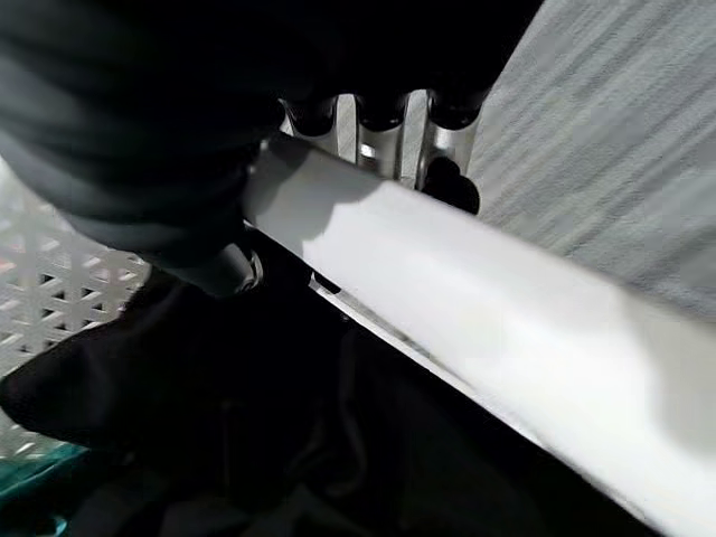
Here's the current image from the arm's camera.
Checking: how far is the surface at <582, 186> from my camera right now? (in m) 0.699
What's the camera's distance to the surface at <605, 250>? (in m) 0.655
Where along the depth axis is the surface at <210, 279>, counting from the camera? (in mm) 93
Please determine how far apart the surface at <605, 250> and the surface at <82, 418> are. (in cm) 79.4
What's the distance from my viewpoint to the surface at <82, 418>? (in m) 0.127
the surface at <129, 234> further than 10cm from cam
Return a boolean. False
